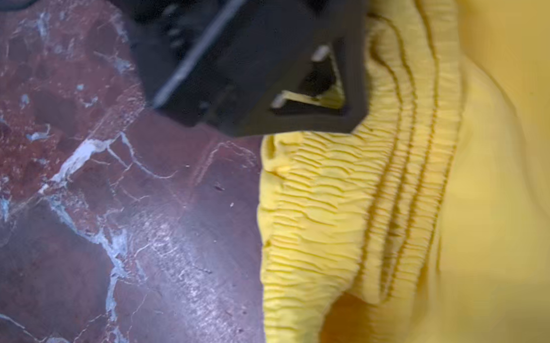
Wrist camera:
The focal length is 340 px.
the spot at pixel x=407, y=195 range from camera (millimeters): 153
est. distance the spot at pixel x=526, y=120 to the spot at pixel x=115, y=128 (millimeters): 238
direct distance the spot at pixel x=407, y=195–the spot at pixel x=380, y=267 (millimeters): 34
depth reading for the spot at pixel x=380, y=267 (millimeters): 147
